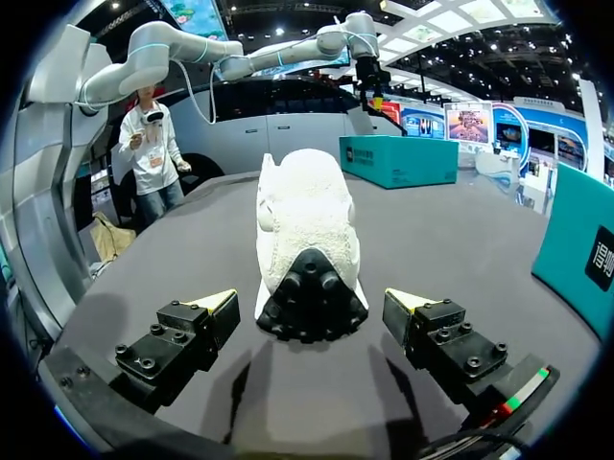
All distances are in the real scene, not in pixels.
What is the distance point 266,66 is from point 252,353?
838mm

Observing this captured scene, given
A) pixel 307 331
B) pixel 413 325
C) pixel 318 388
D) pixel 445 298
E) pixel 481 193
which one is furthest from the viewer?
pixel 481 193

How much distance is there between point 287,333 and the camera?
13.1 cm

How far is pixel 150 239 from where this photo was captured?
31.5 cm

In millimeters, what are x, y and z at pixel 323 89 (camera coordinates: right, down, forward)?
(164, -1805, 2382)

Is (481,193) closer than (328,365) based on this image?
No

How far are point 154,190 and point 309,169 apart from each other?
1498 millimetres

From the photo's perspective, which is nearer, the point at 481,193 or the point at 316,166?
the point at 316,166

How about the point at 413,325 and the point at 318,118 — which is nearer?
the point at 413,325

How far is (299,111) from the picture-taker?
244.1 cm

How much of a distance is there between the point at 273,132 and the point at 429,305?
2650 mm

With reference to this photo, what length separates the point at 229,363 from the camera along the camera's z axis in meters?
0.111

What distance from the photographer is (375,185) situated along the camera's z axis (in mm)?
548

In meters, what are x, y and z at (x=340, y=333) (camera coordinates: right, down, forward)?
(0.021, 0.084, 0.134)

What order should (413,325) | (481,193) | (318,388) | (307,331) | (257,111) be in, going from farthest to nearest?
1. (257,111)
2. (481,193)
3. (307,331)
4. (318,388)
5. (413,325)

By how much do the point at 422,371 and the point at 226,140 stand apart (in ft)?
8.952

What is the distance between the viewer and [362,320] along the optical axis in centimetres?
14.3

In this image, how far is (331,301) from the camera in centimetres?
11.4

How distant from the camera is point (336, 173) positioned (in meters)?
0.121

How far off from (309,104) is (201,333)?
2.864 m

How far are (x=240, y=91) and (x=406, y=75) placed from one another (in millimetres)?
5235

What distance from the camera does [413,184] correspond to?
20.23 inches

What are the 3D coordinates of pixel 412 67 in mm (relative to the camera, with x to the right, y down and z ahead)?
(3101, -4751, 4392)
